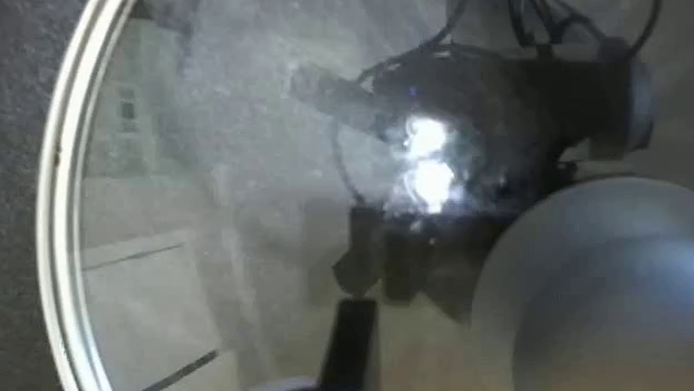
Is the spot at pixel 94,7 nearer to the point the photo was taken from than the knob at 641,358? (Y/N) N
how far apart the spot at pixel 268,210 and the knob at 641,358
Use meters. 0.10 meters
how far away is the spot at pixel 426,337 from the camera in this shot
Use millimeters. 212 millimeters
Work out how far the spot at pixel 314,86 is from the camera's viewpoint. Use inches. 8 inches
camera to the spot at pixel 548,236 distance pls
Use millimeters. 164 millimeters
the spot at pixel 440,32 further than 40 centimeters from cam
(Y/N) N
